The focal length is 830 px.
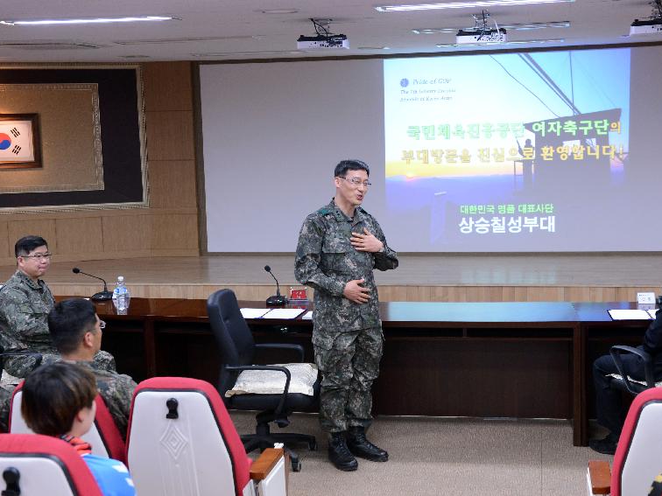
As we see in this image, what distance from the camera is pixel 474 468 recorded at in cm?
416

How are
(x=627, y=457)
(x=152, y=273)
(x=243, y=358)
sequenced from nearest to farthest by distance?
(x=627, y=457) < (x=243, y=358) < (x=152, y=273)

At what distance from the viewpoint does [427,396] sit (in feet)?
16.4

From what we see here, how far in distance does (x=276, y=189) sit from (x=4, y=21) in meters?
4.02

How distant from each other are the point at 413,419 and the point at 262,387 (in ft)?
3.92

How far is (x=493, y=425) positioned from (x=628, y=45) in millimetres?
5908

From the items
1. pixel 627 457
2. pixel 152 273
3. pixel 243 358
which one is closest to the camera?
pixel 627 457

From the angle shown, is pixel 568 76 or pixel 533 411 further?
pixel 568 76

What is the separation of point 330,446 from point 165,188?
6733 millimetres

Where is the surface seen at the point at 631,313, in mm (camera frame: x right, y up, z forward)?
(1628, -356, 4488)

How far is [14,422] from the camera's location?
2635 millimetres

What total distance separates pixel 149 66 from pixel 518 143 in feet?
15.0

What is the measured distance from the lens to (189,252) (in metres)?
10.5

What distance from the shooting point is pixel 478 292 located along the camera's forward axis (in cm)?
756

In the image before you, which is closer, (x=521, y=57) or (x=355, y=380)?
(x=355, y=380)

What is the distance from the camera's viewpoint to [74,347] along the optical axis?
304 centimetres

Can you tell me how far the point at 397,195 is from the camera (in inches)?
386

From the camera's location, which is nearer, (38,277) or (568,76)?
(38,277)

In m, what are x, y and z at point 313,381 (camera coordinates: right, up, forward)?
(-0.09, -0.68, 4.26)

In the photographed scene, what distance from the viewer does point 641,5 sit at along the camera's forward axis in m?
6.58

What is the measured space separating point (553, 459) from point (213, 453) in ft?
7.42

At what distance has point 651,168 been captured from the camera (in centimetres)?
927

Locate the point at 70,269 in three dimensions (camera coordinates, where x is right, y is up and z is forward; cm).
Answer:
(-293, -25, 944)
